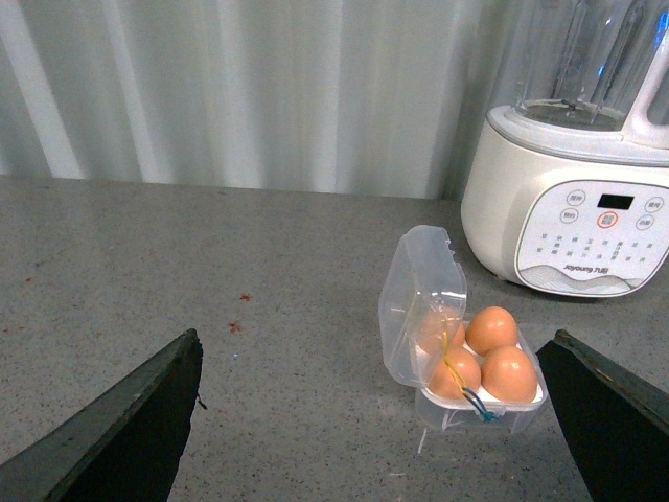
* **the egg at column 507, row 368 L/R:** right
* **gripper advance to level with the egg at column 507, row 368:** 14.9 centimetres
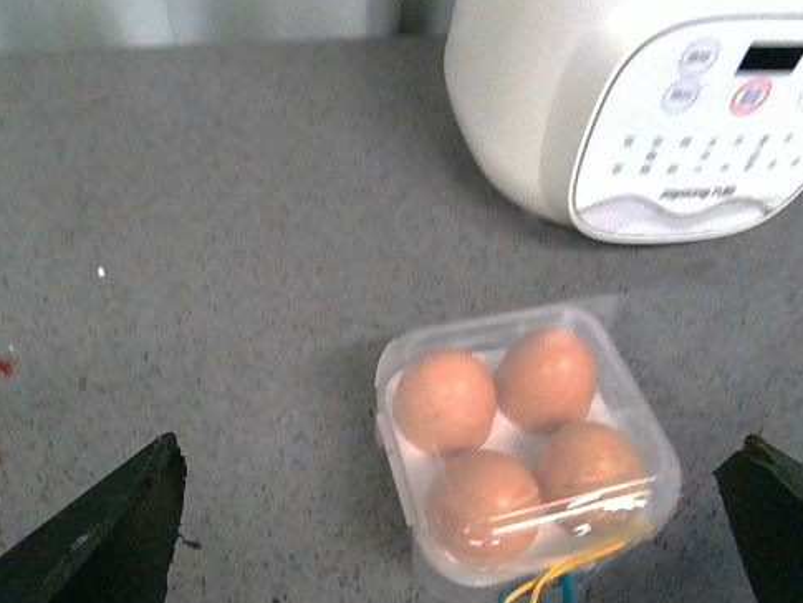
* **the egg at column 548, row 373 L/R:** right
* **gripper advance to level with the egg at column 548, row 373:** 14.1 centimetres
